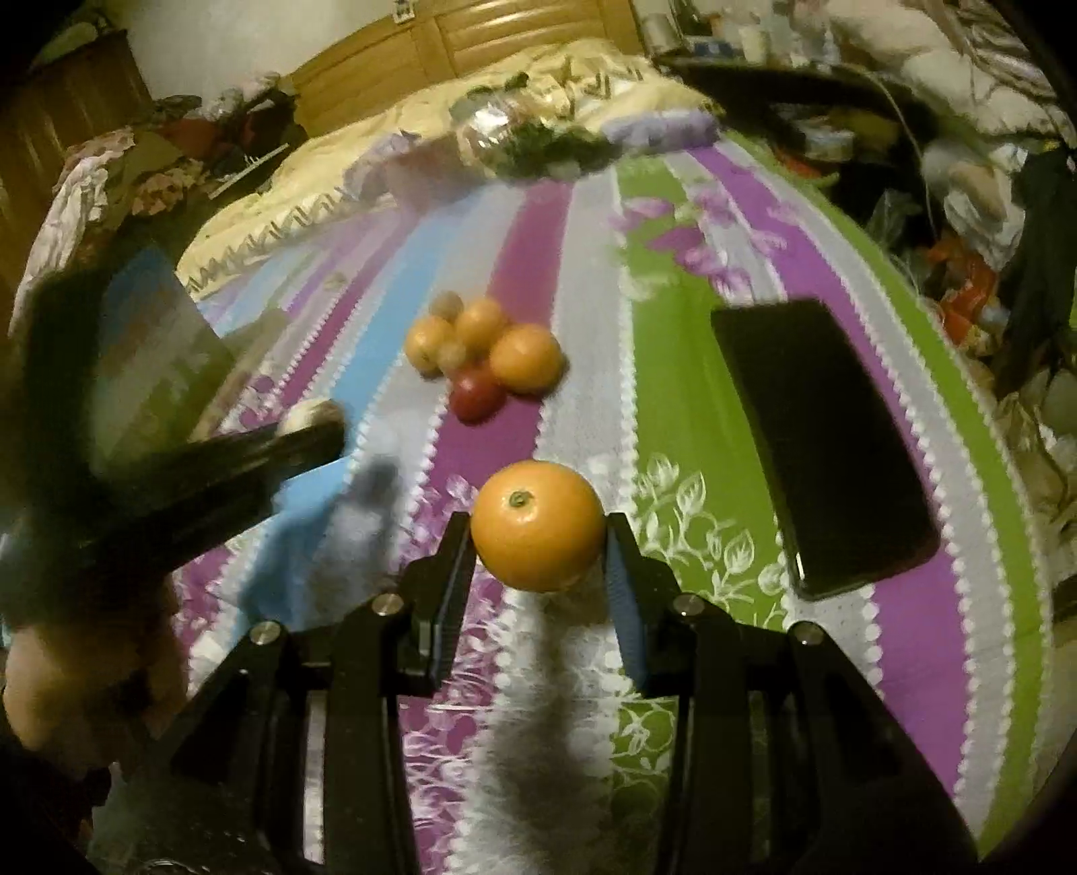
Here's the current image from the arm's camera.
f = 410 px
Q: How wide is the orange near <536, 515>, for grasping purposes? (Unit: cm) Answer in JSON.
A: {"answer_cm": 3.7}
